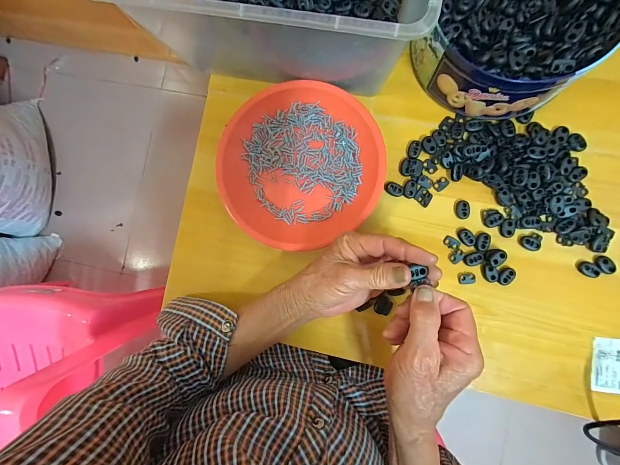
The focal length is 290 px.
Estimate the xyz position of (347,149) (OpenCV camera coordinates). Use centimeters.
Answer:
(4.6, -10.1, 35.1)

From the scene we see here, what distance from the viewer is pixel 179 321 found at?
1.027ft

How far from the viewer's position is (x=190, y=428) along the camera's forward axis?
29.1 cm

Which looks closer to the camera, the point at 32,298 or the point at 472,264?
the point at 472,264

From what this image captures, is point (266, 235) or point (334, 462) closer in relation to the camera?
point (334, 462)

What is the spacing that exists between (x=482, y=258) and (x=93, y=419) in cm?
39.4

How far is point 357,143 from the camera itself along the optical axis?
347mm

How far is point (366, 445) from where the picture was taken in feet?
0.956

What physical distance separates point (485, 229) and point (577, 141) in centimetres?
14.0

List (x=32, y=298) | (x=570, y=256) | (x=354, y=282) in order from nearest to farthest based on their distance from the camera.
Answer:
(x=354, y=282), (x=570, y=256), (x=32, y=298)

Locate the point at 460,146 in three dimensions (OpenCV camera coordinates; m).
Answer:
(0.170, -0.098, 0.327)

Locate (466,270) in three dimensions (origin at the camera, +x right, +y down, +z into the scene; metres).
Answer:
(0.183, 0.044, 0.338)

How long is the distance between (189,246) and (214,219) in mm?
50

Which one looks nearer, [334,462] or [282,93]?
[334,462]

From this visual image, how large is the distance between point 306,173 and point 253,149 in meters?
0.073

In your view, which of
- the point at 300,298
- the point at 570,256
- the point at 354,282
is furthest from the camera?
the point at 570,256

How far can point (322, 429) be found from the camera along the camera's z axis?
27.1cm

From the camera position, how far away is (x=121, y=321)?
1.988 ft

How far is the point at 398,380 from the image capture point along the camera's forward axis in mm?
237

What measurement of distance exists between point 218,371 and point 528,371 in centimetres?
35.7

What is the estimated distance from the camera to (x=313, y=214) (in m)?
0.358

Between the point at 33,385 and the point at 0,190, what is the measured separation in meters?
0.597

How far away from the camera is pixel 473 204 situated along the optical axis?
0.340 metres
